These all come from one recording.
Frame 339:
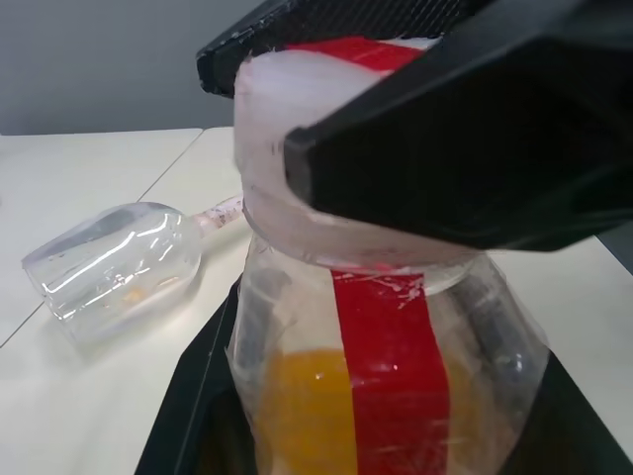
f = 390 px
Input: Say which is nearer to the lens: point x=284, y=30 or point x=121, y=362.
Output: Point x=284, y=30 sits closer.
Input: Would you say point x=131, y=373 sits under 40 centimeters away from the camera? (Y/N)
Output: Y
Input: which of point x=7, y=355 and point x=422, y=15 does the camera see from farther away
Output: Point x=7, y=355, by depth.
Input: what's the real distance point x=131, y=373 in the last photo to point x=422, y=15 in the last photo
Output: I'd say 21.8 centimeters.
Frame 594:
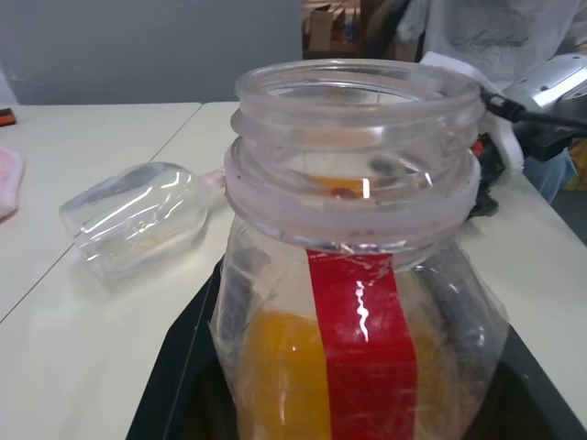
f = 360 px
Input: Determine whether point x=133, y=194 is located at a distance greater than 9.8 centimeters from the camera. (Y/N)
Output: Y
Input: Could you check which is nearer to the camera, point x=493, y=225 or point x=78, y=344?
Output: Point x=78, y=344, I think.
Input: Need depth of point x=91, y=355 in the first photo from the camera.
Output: Approximately 22.4 centimeters.
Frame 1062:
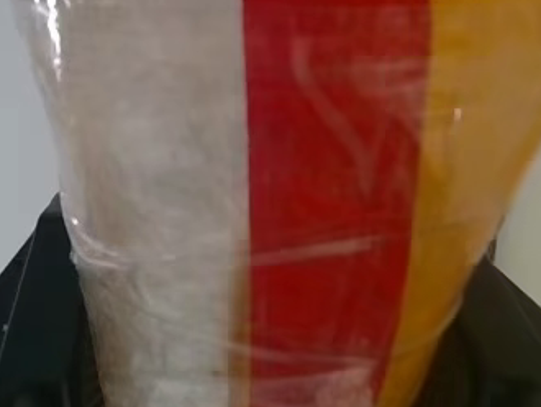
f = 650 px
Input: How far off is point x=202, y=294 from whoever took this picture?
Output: Maybe 6.5 centimeters.
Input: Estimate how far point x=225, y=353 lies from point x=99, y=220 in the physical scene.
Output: The distance is about 1.8 centimeters.
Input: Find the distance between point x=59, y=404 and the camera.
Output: It's roughly 6.1 centimeters from the lens.
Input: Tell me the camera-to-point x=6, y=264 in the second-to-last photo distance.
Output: Close to 27.5 centimeters.
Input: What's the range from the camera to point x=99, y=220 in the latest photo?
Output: Depth: 6.5 centimeters.
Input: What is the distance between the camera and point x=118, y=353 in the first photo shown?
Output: Depth: 22.4 centimeters.
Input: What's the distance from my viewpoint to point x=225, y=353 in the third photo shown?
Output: Around 6.7 centimeters.
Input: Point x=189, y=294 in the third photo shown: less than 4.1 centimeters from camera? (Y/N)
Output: N
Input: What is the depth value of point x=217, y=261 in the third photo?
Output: Depth: 6.4 centimeters.
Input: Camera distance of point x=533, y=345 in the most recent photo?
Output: Depth: 7.1 centimeters.
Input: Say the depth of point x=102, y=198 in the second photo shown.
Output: That's 23.4 centimeters.
